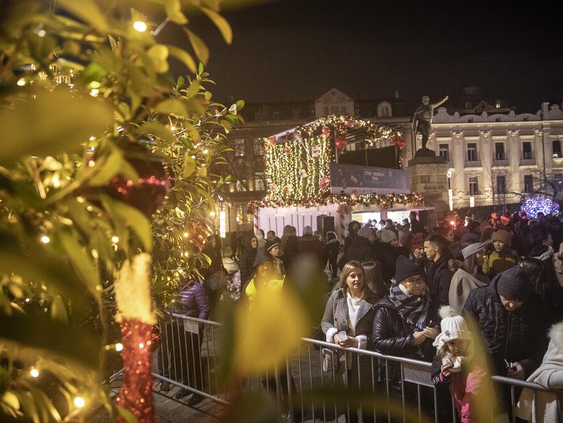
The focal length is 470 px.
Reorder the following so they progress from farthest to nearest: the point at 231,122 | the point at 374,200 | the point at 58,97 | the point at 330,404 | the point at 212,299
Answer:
the point at 374,200
the point at 212,299
the point at 231,122
the point at 330,404
the point at 58,97

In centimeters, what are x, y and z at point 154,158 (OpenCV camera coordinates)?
(-26, -11, 96)

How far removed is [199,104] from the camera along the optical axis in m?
0.91

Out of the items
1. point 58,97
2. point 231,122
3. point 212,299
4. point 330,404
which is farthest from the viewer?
point 212,299

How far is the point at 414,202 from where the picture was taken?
1823 centimetres

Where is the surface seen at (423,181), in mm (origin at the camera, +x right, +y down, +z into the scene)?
(5798, -1211, 19230)

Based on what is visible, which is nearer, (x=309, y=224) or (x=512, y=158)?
(x=309, y=224)

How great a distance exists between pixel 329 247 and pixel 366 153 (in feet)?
27.9

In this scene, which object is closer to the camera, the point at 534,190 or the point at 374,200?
the point at 374,200

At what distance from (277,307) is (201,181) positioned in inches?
64.0

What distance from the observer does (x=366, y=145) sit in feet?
60.5

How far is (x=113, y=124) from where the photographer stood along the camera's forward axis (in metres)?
0.84

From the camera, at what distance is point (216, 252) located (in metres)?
8.70

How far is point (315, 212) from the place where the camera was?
633 inches

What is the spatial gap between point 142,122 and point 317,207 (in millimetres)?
14809

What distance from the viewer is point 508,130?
54.3m

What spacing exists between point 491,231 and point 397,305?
212 inches

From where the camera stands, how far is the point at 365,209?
55.2 ft

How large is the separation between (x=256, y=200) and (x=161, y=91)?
18.3 metres

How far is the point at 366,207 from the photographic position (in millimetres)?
16412

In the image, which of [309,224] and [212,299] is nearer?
[212,299]

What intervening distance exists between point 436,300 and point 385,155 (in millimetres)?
14621

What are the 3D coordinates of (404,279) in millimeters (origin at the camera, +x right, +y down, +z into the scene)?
(1201, 665, 4598)
